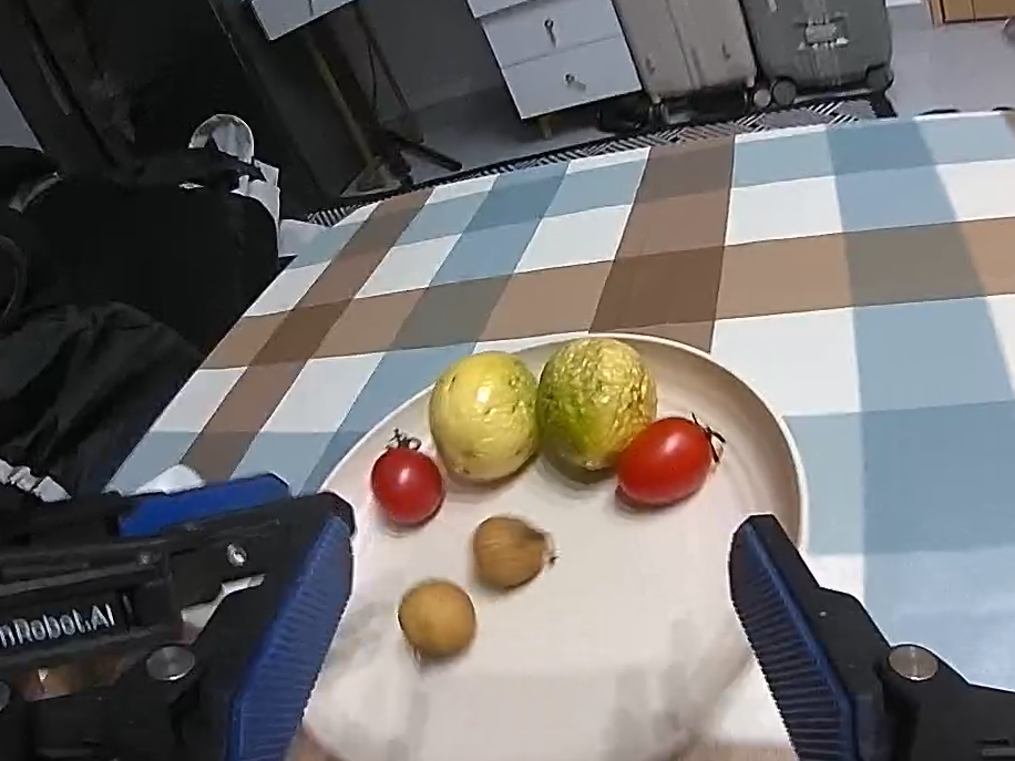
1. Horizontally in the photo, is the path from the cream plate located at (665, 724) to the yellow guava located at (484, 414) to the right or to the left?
left
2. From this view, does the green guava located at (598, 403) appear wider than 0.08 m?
no
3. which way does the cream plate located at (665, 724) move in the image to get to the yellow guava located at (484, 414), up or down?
up
